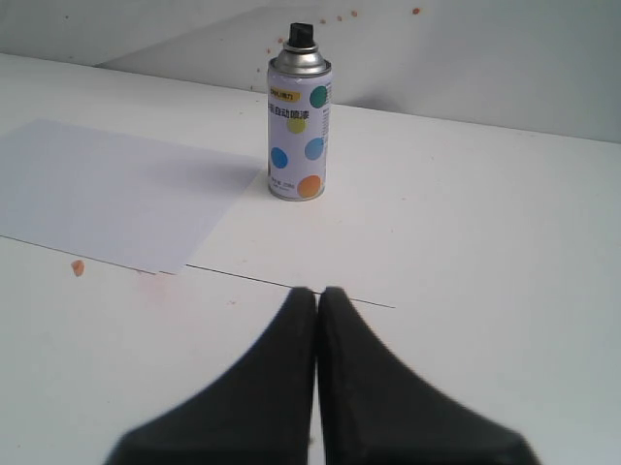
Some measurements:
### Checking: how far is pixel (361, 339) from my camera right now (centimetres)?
9.0 centimetres.

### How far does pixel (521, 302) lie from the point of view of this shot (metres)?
0.382 metres.

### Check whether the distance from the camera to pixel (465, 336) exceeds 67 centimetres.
No.

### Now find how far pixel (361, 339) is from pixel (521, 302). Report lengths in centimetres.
33.5 centimetres.

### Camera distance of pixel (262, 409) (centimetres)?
6.4 centimetres.

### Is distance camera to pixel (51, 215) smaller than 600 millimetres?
Yes.

